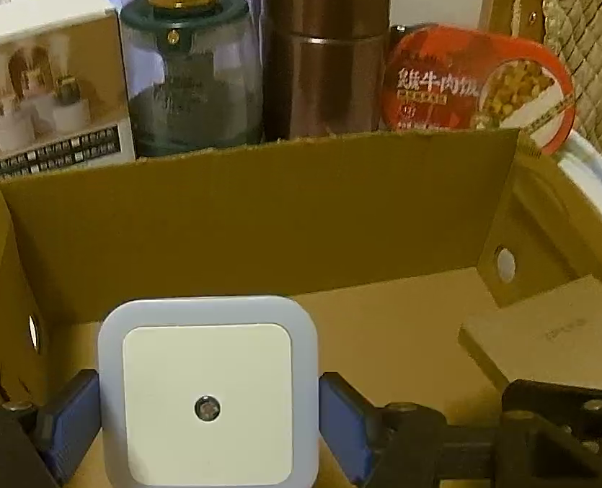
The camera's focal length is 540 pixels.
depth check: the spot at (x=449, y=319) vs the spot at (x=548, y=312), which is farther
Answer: the spot at (x=449, y=319)
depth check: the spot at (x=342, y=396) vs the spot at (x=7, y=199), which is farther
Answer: the spot at (x=7, y=199)
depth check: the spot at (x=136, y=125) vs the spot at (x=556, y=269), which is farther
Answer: the spot at (x=136, y=125)
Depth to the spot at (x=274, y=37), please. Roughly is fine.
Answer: 0.42 meters
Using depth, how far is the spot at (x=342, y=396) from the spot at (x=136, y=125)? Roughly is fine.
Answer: 0.33 meters
